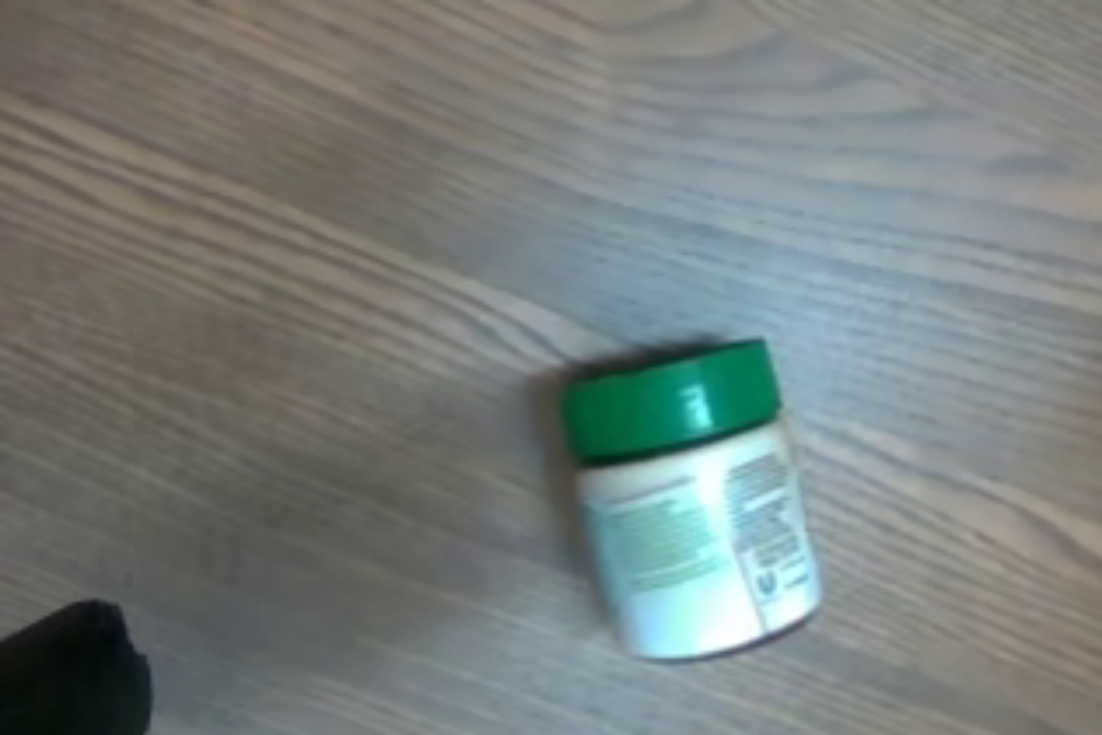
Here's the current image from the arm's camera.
distance camera the green lid
Options: 3 centimetres | 15 centimetres | 33 centimetres | 7 centimetres
=> 33 centimetres
Work out how long the green lid is.
Options: 3 centimetres | 7 centimetres | 12 centimetres | 2 centimetres
=> 7 centimetres
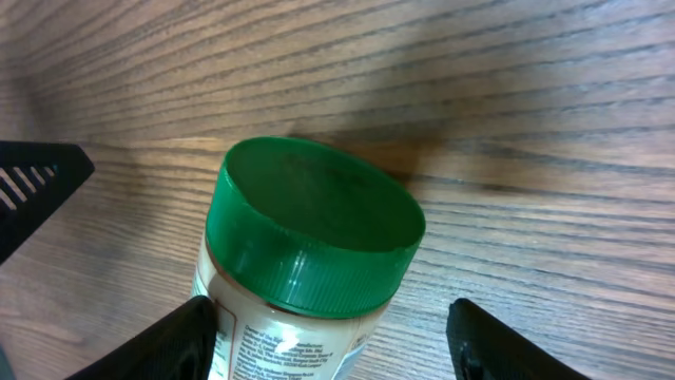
distance camera the green lid
Options: 5 centimetres | 9 centimetres
=> 9 centimetres
